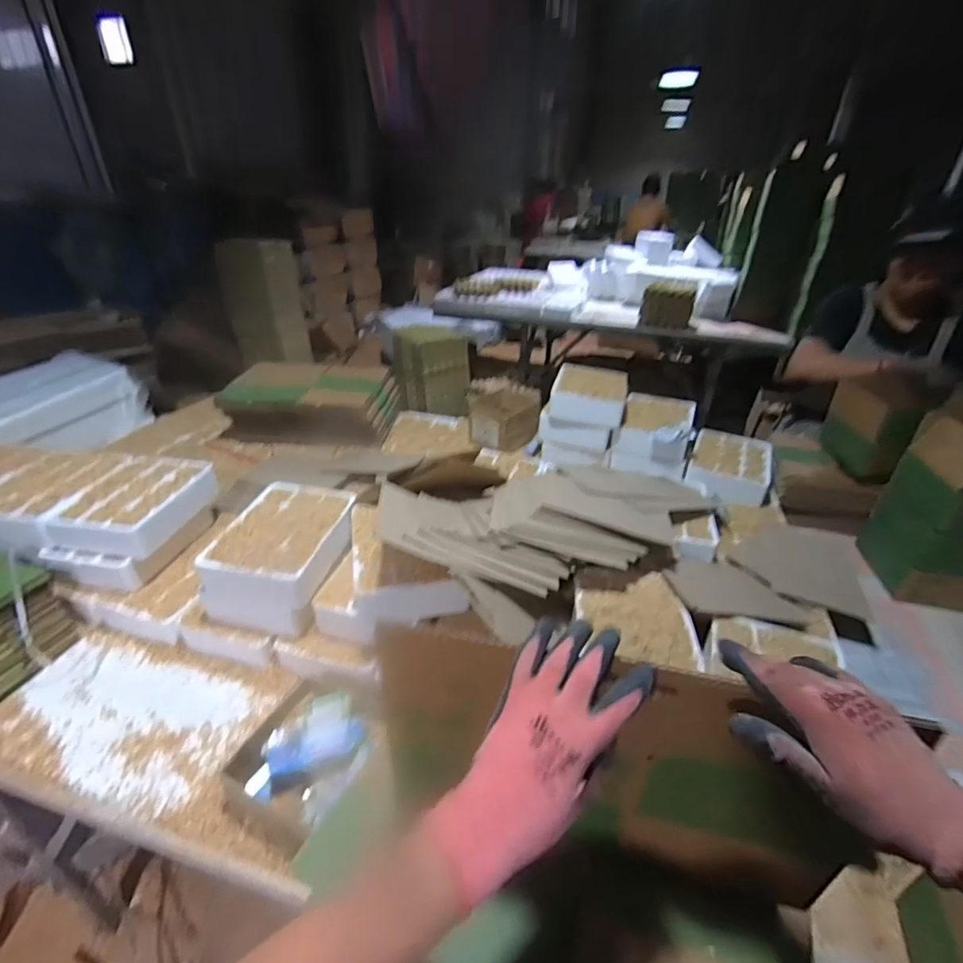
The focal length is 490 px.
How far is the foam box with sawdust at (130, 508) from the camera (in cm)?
99.0
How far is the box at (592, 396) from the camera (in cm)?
130.9
